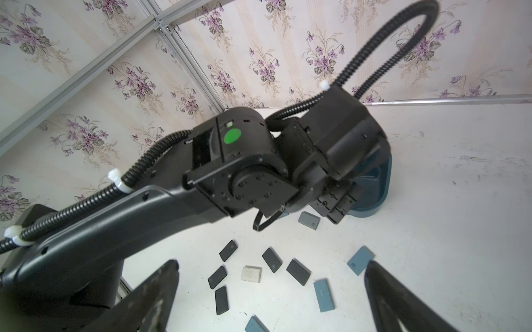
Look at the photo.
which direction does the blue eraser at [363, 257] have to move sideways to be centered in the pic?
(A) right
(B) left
B
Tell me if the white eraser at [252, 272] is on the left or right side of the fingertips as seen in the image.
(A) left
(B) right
A
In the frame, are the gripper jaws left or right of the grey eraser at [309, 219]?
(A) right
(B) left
B
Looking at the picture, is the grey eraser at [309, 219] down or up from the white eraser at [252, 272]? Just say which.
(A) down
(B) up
B
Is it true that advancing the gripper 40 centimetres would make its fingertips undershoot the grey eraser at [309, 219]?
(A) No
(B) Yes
A
